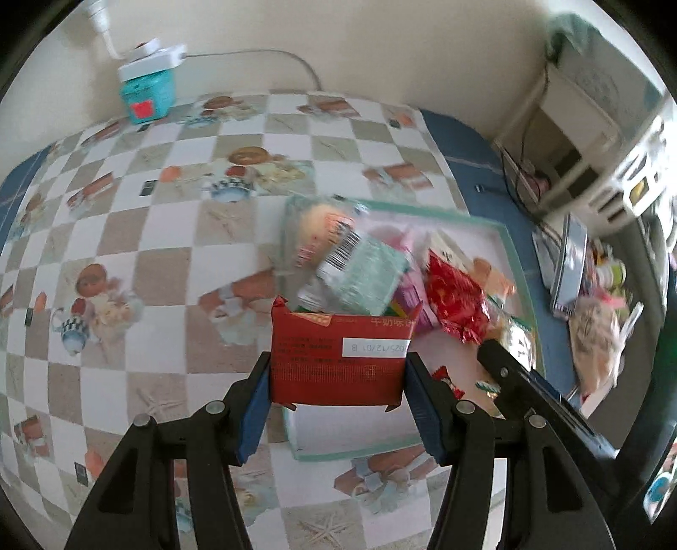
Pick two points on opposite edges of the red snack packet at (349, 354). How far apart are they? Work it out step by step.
Actual span ≈ 5.3 cm
Endpoints: (271, 350), (404, 358)
Span in pixels = sqrt((404 - 271)^2 + (358 - 350)^2) = 133 px
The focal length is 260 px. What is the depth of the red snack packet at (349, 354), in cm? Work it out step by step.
Distance from the camera = focal length * actual span / span in pixels = 260 * 5.3 / 133 = 10.4 cm
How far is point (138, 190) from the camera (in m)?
0.234
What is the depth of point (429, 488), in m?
0.181
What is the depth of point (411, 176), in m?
0.328
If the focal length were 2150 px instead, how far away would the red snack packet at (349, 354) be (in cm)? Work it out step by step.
Distance from the camera = focal length * actual span / span in pixels = 2150 * 5.3 / 133 = 85.7 cm
